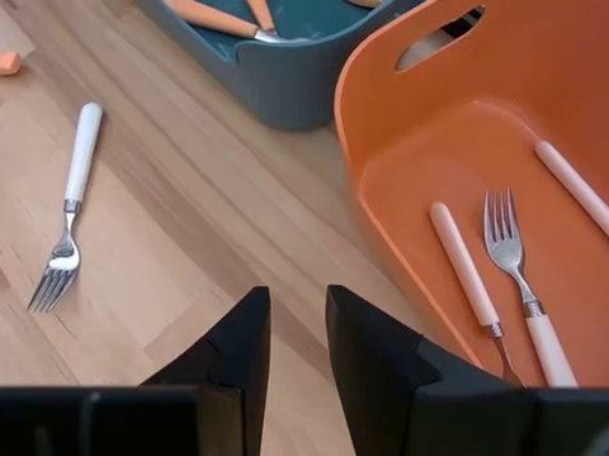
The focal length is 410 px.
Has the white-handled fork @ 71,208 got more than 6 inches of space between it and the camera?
yes
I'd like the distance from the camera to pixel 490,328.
10.6 inches
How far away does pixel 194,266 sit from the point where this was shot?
11.4 inches
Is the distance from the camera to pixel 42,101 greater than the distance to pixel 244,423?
yes
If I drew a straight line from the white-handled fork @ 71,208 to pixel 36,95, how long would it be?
4.5 inches
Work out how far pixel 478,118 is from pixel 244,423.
12.4 inches
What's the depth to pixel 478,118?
12.7 inches
